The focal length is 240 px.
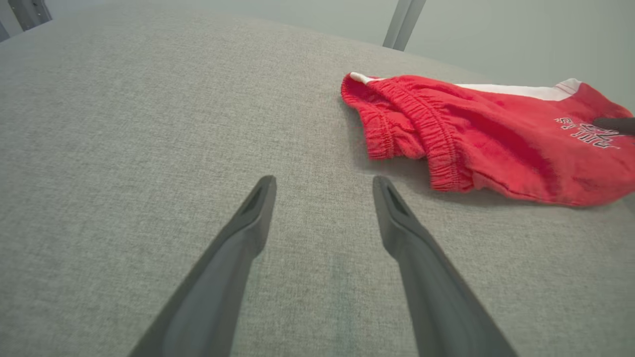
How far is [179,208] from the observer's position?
0.142 metres

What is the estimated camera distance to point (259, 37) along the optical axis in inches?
11.86

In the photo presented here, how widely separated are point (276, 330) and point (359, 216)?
3.17 inches

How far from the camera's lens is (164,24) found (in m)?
0.289

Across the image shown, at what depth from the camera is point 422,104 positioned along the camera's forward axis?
0.177 meters

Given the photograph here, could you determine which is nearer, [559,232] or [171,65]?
[559,232]

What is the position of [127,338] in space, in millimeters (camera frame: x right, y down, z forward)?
(-87, 78, 105)

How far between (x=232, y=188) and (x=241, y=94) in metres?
0.099

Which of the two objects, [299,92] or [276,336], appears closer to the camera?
[276,336]

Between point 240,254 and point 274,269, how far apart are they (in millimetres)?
66

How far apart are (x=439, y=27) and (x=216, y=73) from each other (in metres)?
0.672

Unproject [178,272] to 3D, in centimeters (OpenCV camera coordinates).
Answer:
(-7.2, 5.3, 12.3)

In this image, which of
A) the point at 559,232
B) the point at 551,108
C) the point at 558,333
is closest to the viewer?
the point at 558,333

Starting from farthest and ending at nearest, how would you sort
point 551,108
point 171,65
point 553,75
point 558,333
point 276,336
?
point 553,75
point 551,108
point 171,65
point 558,333
point 276,336

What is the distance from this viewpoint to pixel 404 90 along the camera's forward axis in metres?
0.190

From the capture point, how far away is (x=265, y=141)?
7.22 inches

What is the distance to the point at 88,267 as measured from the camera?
0.380 ft

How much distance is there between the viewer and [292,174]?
17.0 centimetres

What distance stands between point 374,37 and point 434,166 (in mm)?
629

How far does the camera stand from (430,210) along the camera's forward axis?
0.564 feet

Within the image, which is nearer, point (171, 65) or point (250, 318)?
point (250, 318)

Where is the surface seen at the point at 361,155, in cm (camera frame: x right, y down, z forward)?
(3.5, -1.1, 19.2)

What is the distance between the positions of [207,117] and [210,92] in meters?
0.033
